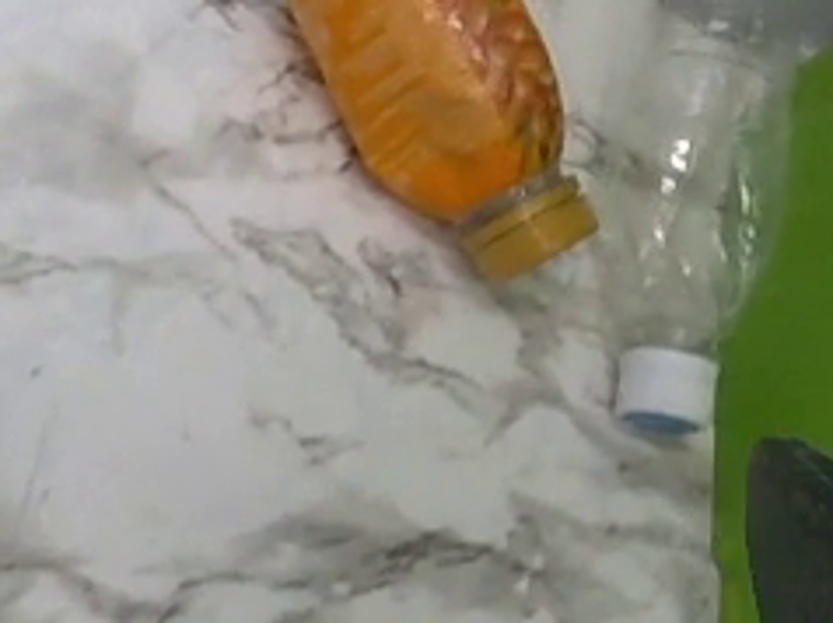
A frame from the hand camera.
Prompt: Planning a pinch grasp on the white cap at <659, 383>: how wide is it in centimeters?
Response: Around 3.0 centimeters across.

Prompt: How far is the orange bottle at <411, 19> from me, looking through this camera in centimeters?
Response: Close to 39.2 centimeters.

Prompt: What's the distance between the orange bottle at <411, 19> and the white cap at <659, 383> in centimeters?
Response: That's roughly 13.6 centimeters.

